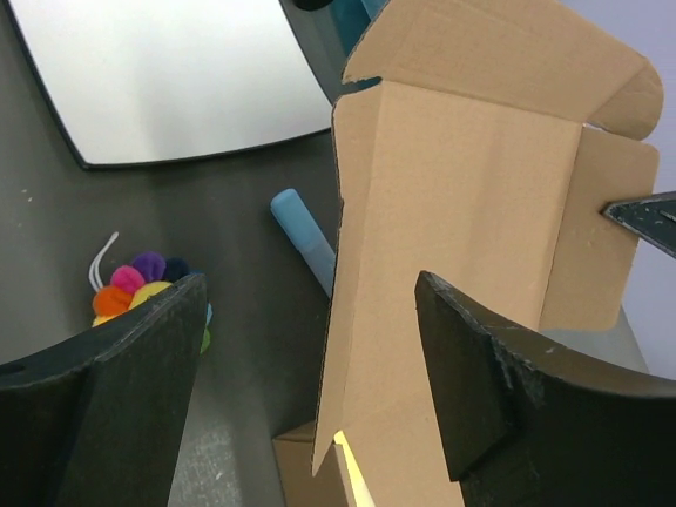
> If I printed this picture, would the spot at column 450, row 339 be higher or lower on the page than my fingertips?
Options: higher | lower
lower
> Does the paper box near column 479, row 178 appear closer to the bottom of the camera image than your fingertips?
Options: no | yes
no
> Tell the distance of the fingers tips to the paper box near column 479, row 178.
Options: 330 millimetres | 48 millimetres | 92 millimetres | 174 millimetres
174 millimetres
